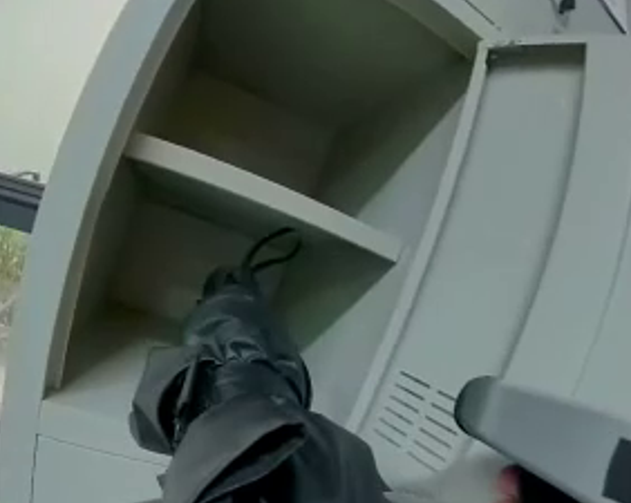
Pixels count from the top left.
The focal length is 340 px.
So how far away from us is pixel [139, 135] in this picture? Measure in centimeters. Leave out the unit. -> 25.2
For pixel [307, 323] and pixel [220, 488], whose distance to the camera is larger? -> pixel [307, 323]
Does this frame include the open locker? -> Yep.
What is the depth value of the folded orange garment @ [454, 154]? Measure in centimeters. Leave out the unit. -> Not in this picture.
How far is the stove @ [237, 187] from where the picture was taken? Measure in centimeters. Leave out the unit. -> Not in this picture.
